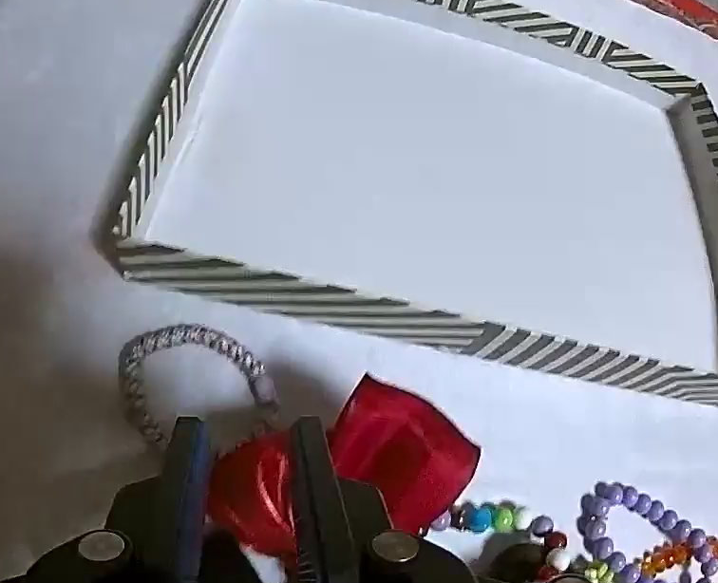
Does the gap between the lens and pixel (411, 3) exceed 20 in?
No.
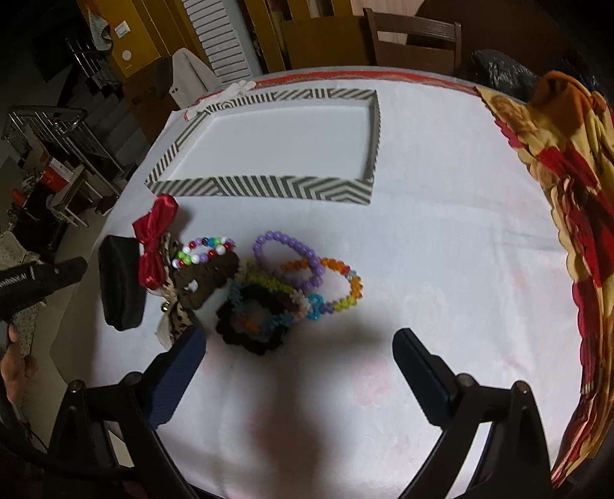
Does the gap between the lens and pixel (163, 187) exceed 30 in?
No.
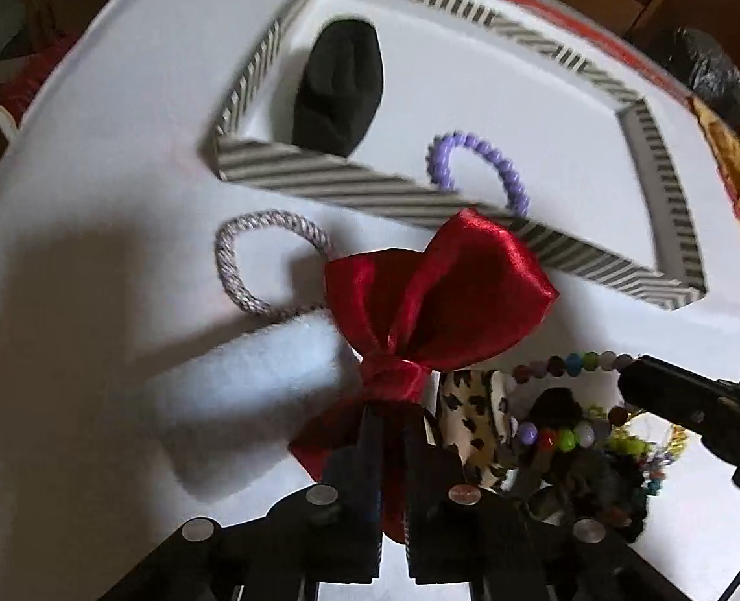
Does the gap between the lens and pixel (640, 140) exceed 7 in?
Yes.
